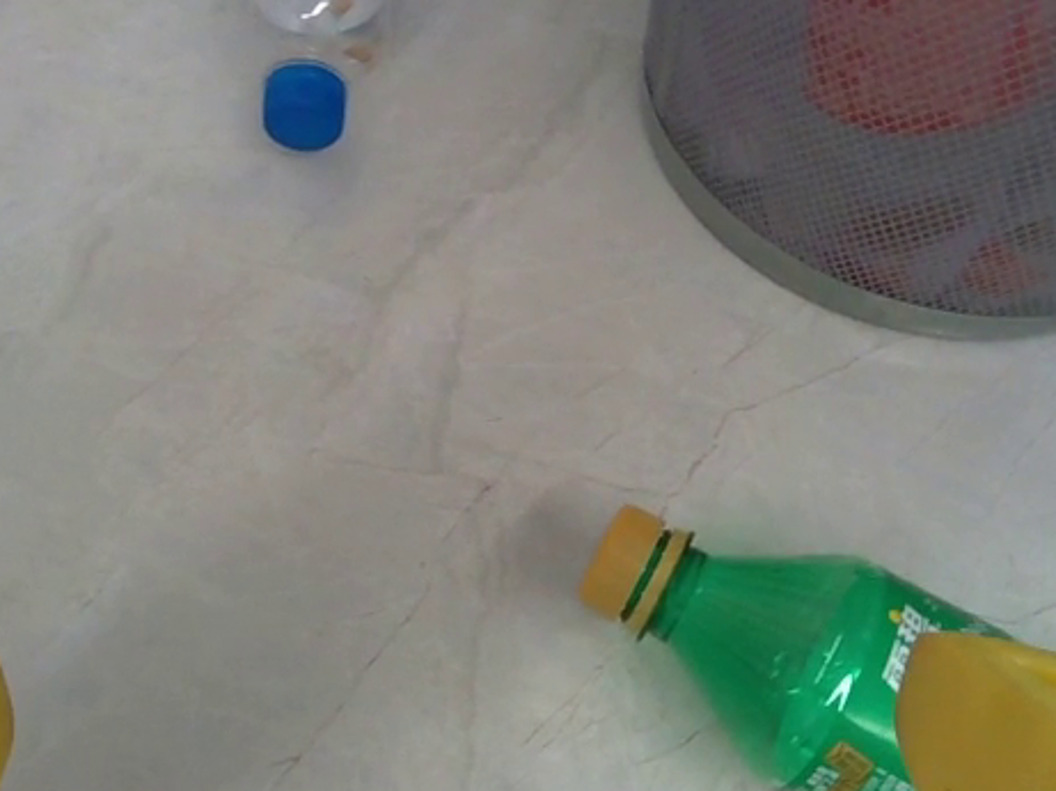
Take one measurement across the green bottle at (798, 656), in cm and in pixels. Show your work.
Physical size ≈ 5.4 cm
Opposite edges: (747, 758), (849, 558)
Apparent size = √((849 - 747)² + (758 - 558)²) = 225 px
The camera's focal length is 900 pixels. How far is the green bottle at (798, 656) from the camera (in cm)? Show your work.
Depth = focal length · physical size / apparent size = 900 · 5.4 / 225 = 21.6 cm
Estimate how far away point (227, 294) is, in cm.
32.2
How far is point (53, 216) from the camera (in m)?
0.342
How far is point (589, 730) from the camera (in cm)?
25.0
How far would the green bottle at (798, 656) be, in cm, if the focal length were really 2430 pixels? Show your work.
Depth = focal length · physical size / apparent size = 2430 · 5.4 / 225 = 58.3 cm
